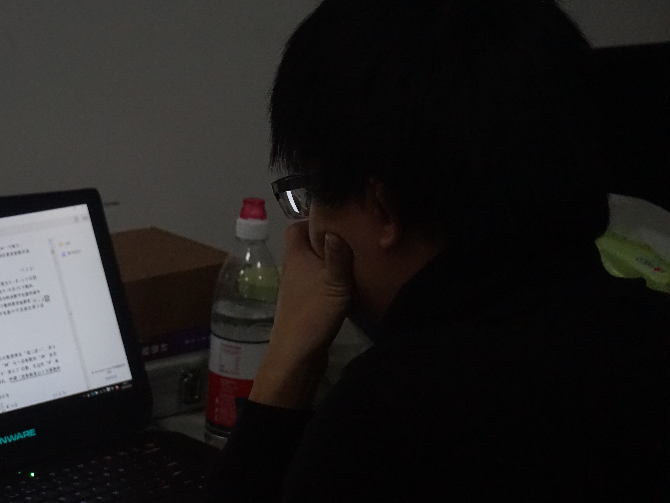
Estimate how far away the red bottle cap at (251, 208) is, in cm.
172.0
